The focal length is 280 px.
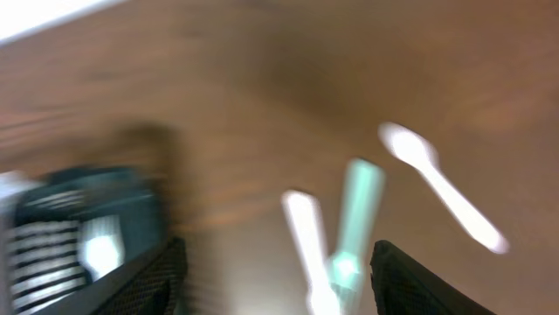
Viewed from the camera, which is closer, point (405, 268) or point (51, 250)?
point (405, 268)

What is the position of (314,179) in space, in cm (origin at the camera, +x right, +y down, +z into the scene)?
(4.4, 2.7, 32.8)

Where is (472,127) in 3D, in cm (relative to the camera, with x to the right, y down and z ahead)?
(22.6, -3.3, 32.3)

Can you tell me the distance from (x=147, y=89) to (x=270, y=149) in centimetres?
18.0

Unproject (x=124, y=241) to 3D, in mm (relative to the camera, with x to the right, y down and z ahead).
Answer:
(-175, 97, 323)

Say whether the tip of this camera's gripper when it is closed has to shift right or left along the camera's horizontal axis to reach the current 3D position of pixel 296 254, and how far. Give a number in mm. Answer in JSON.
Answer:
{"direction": "right", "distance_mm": 22}

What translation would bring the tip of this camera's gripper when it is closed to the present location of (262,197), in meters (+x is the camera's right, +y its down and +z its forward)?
(-0.017, 0.013, 0.234)

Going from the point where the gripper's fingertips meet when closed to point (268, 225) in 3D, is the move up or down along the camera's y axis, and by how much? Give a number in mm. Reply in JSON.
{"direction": "down", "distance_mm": 44}

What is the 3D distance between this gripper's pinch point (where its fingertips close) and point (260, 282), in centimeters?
24.3

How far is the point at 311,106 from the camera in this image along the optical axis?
1.128 ft

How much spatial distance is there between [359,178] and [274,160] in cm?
10.0

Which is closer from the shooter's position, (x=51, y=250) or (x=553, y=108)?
(x=51, y=250)

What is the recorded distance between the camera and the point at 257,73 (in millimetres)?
357

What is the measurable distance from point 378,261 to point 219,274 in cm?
26.6

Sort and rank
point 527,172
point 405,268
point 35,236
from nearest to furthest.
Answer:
1. point 405,268
2. point 35,236
3. point 527,172

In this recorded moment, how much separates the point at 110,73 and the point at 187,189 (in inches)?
7.57

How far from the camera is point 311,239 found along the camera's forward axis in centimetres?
31.7

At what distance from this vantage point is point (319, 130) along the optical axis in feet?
1.107

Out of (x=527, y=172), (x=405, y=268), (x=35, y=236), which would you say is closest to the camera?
(x=405, y=268)

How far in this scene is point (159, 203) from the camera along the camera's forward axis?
0.337 metres

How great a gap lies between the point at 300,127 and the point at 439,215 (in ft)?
0.604

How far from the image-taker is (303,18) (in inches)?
14.36

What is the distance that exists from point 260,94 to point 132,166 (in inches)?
7.18

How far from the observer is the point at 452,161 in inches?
12.55

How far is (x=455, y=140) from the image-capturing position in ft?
1.058

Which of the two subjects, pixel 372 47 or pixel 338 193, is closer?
pixel 338 193

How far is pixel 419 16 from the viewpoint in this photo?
353 millimetres
